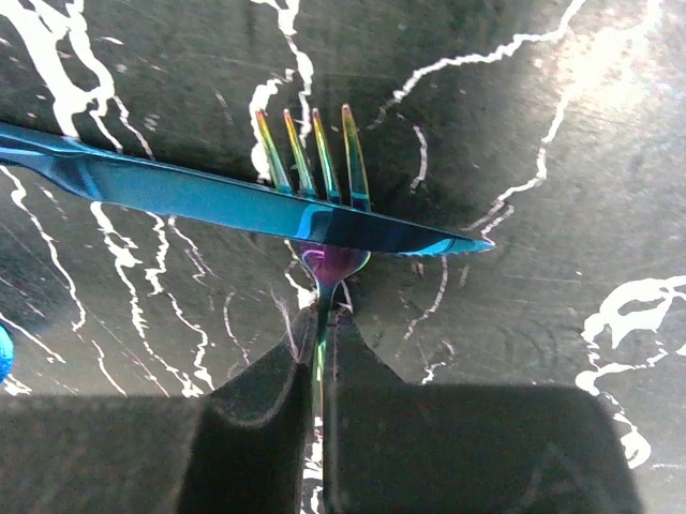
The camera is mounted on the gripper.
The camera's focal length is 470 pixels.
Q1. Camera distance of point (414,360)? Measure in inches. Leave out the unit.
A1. 6.2

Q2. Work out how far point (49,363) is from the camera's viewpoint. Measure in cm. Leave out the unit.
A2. 23.1

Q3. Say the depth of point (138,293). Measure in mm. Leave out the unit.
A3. 170

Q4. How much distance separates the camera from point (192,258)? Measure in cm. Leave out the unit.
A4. 14.9

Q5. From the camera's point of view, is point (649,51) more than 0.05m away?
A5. Yep.

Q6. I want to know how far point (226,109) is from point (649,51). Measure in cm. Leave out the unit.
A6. 8.6

